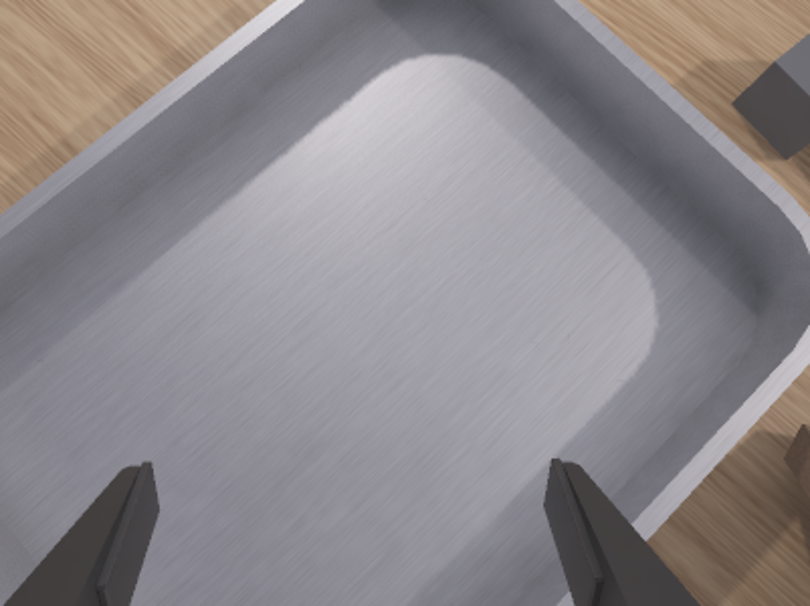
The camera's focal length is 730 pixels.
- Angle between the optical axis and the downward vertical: 14 degrees
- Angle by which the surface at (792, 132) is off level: 90 degrees
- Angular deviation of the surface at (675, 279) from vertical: 90 degrees
